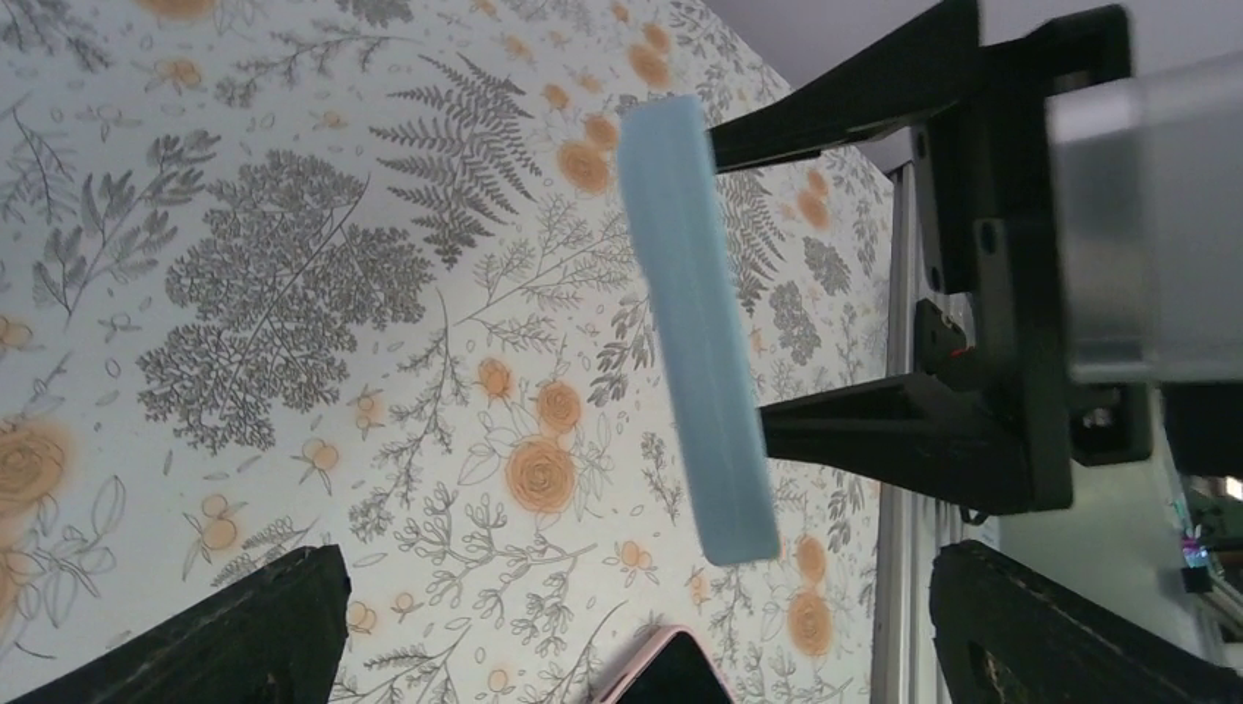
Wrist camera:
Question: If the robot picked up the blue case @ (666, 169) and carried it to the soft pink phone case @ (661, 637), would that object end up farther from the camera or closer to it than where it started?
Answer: farther

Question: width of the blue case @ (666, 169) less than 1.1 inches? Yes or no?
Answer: yes

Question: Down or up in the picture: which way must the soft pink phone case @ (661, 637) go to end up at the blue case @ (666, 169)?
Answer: up

